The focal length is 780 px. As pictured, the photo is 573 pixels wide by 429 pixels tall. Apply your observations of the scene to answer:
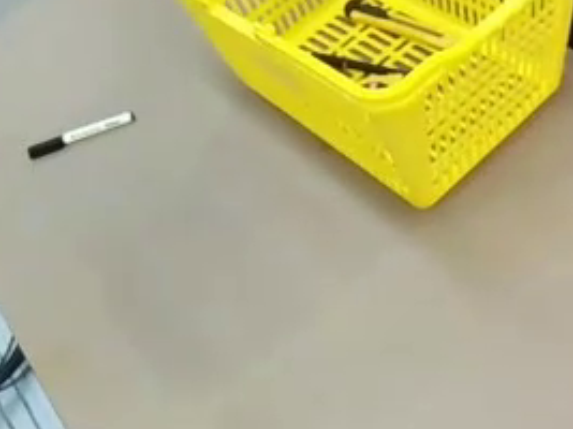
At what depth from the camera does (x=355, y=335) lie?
624mm

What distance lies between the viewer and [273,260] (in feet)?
2.27

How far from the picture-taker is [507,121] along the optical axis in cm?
64.4

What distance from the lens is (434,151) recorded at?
1.942 ft

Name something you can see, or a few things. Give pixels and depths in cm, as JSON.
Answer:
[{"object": "basket", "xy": [380, 7], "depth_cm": 83.1}, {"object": "white-barrelled black marker", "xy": [80, 134], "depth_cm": 86.4}]

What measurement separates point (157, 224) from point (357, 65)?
0.26 meters

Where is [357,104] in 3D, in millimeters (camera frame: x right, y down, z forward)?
(48, -74, 520)

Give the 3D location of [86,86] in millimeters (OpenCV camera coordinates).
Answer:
(-242, -158, 921)

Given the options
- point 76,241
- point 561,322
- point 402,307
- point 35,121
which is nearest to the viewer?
point 561,322

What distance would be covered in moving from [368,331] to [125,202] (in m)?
0.30

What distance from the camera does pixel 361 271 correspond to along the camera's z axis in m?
0.66

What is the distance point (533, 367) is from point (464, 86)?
0.21 meters

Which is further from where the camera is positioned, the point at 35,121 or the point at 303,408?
the point at 35,121

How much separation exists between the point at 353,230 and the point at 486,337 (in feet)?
0.52

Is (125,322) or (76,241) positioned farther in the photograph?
(76,241)

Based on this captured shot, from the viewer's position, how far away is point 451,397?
0.57m

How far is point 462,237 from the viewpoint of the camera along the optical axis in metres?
0.65

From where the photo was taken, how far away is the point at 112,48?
3.122 ft
